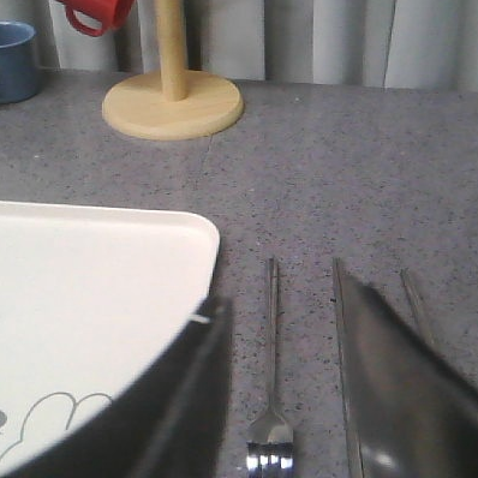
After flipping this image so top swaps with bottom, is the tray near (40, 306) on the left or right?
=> Left
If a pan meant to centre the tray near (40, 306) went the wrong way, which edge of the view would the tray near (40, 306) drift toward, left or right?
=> Left
